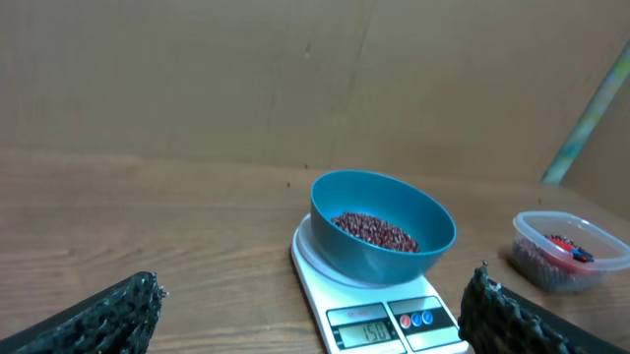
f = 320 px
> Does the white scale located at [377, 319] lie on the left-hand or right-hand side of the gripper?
right
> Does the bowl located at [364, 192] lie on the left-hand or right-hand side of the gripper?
right
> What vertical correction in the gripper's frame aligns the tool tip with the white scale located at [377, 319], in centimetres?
Down 20.0 cm.
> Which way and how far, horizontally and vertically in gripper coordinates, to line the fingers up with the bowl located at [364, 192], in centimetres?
Right 6.8 cm, down 14.3 cm.
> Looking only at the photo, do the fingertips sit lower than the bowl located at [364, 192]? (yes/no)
Yes.
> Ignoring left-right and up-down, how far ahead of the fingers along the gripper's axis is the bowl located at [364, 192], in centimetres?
Roughly 32.3 cm.
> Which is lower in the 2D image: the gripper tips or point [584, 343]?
Point [584, 343].
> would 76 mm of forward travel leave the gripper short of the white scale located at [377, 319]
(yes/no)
Yes.
